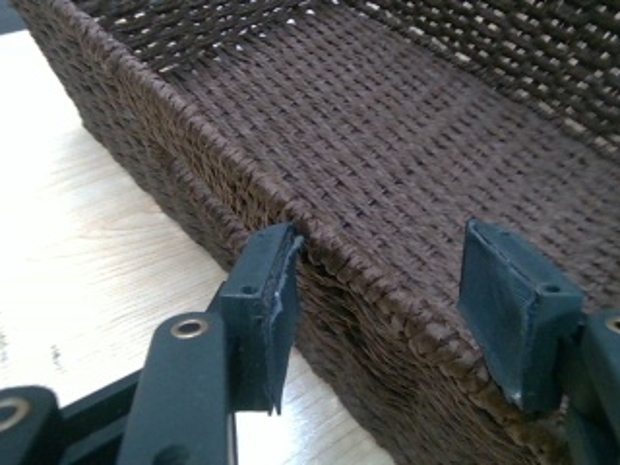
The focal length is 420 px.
> Which one is more in the foreground, the surface at (237, 179) or the surface at (475, 169)?
Closer: the surface at (237, 179)
> Which one is more in the foreground, the surface at (553, 436) or the surface at (177, 235)?
Closer: the surface at (553, 436)
> Which one is more in the foreground, the surface at (225, 338) or the surface at (365, 266)?
Closer: the surface at (225, 338)
> What is the Euclidean distance between the surface at (237, 179) and the surface at (475, 169)?
Best guess: 18.8 centimeters.
> How far does the surface at (411, 208) lie from the point of view of this shot?
About 24.5 centimeters.
> Find the distance between the surface at (177, 235) and the surface at (365, 266).
17.7 centimeters or so.
> Using depth, how far is the surface at (411, 208) from the surface at (225, 338)?
About 19.4 centimeters.
